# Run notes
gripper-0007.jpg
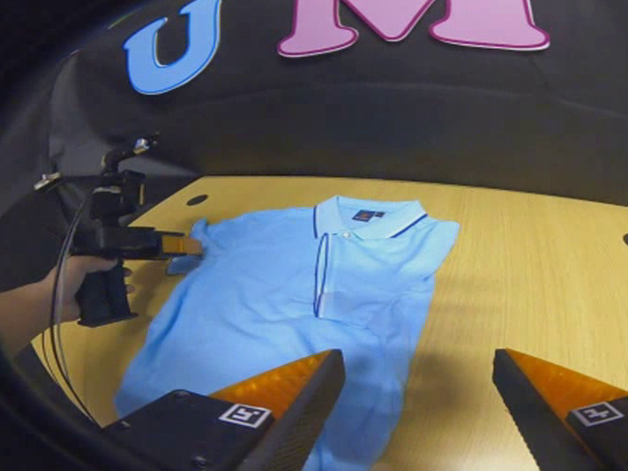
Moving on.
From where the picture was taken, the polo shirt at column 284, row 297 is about 36.9 cm away.
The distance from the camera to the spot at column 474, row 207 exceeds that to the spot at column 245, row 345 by 14.3 cm.
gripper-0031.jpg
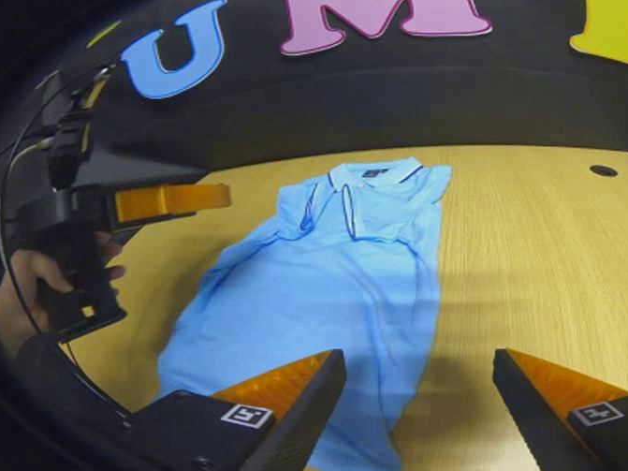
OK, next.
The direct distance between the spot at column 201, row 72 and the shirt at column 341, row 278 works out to 62.4 cm.
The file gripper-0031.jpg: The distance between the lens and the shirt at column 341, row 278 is 35.5 cm.
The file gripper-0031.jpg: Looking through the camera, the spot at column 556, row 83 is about 38.7 cm away.
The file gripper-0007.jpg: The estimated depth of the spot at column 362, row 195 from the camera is 55.9 cm.
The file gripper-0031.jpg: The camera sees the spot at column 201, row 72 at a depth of 57.7 cm.
